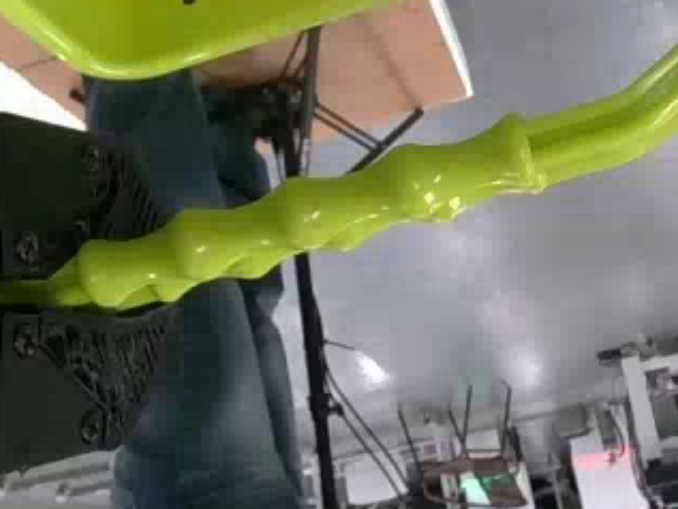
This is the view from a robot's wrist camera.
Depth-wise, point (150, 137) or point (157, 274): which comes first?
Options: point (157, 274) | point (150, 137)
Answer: point (157, 274)
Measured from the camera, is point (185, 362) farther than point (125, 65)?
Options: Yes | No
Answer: Yes
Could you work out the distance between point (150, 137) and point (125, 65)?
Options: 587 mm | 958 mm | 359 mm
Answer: 958 mm
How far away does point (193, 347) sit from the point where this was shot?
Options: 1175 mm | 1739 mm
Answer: 1175 mm
